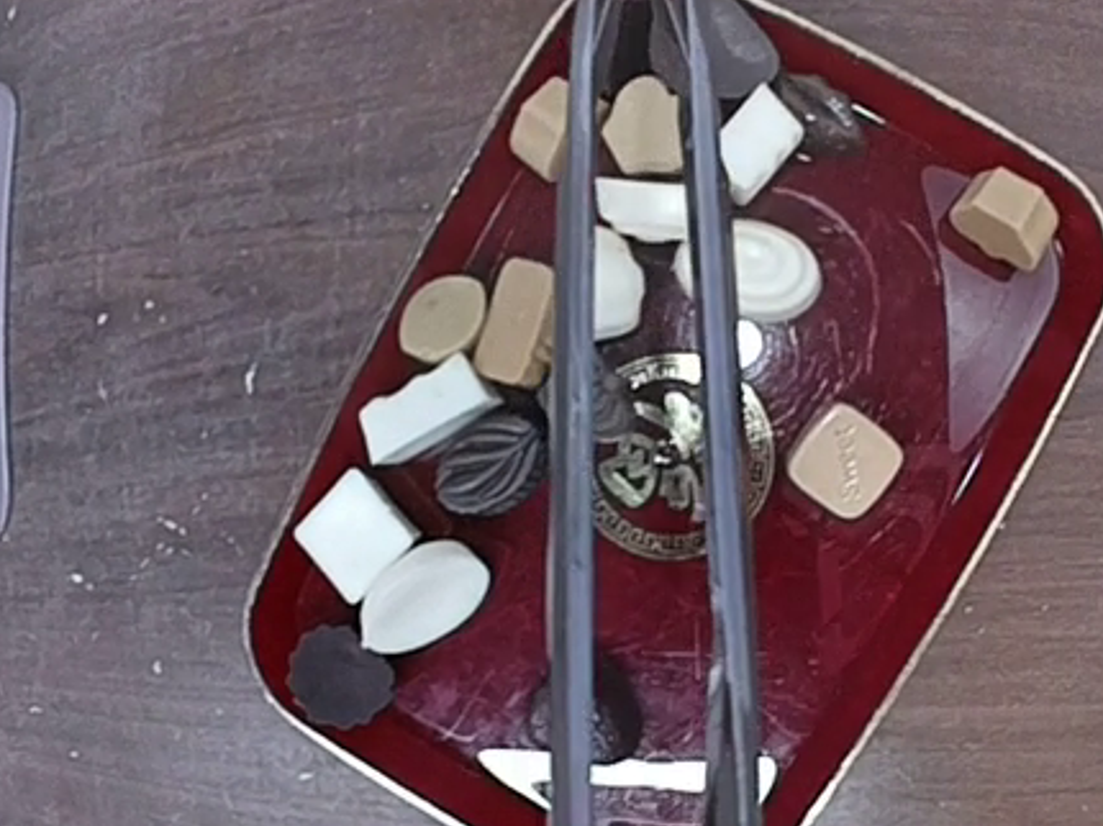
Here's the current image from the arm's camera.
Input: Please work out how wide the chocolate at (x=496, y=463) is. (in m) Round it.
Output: Roughly 0.03 m.
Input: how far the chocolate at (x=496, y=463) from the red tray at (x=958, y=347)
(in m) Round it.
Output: Roughly 0.13 m.
